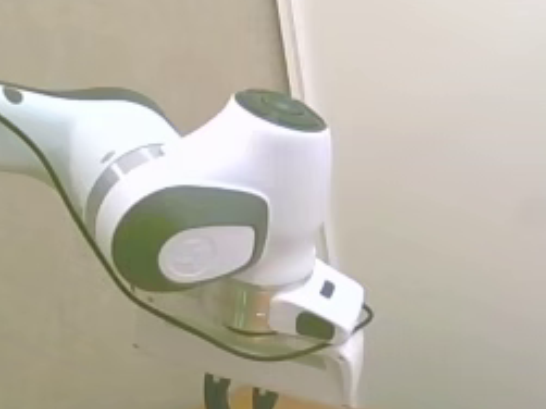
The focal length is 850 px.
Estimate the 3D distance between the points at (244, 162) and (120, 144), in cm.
8.8
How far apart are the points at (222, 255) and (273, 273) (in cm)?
6.7
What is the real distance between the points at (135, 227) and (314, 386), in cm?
23.5
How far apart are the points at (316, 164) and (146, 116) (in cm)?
13.2
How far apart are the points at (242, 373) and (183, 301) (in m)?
0.081
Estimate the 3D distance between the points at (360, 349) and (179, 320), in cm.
15.4
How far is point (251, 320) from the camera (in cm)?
66.7
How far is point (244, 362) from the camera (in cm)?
72.3
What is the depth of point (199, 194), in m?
0.561
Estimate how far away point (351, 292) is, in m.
0.704
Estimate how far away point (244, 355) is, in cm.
71.9
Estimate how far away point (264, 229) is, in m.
0.600
